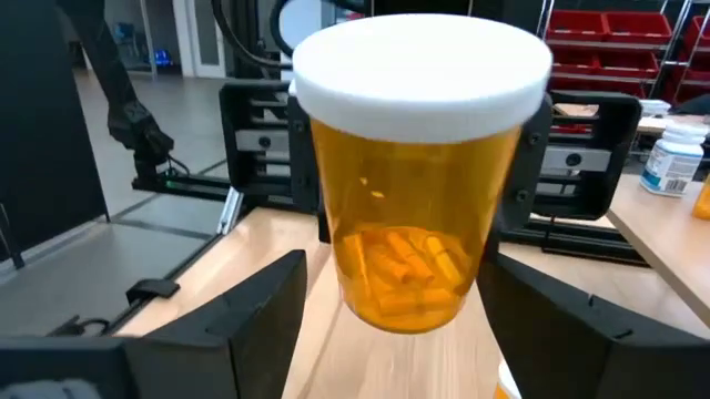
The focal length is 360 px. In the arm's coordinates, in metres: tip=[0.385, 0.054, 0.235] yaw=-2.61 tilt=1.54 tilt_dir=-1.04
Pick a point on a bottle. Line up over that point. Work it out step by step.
Bottle: at (416, 211)
Spot straight below the gripper: below the picture
Error right in the picture ≈ 0.001 m
Error up in the picture ≈ -0.031 m (measured in the arm's xy plane; from this camera angle, the point appears above the landing spot)
Picture right, in the arm's axes = (cos(yaw), sin(yaw)) = (cos(-2.61), sin(-2.61)) = (-0.862, -0.507)
Picture up, in the arm's axes = (-sin(yaw), cos(yaw)) = (0.507, -0.862)
Move = error right × picture right + error up × picture up = 0.001 × (-0.862, -0.507) + (-0.031) × (0.507, -0.862) = (-0.017, 0.026) m
Goal = tip + move = (0.385, 0.054) + (-0.017, 0.026) = (0.368, 0.080) m
Distance to move = √((-0.017)² + 0.026²) = 0.031 m
Lined up to begin with (within 0.02 m)? 0.031 ≥ 0.02, so no
